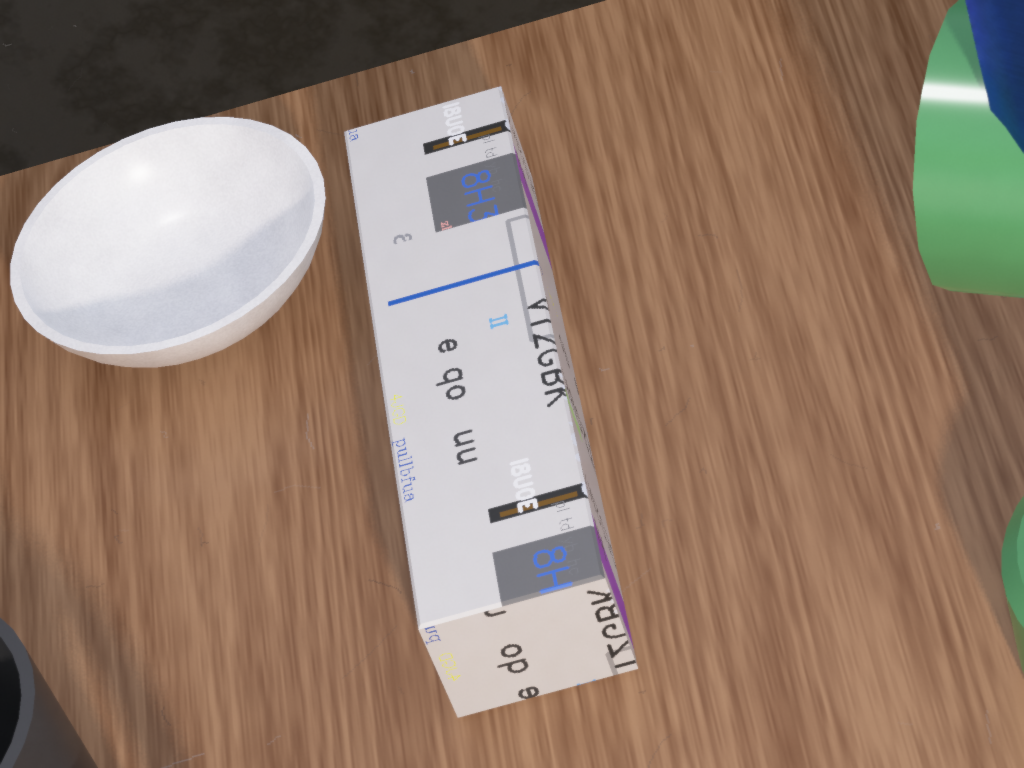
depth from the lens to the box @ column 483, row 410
about 73 centimeters
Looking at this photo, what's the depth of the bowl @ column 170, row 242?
about 85 centimeters
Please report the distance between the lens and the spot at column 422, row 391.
about 74 centimeters
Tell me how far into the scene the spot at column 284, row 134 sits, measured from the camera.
about 83 centimeters
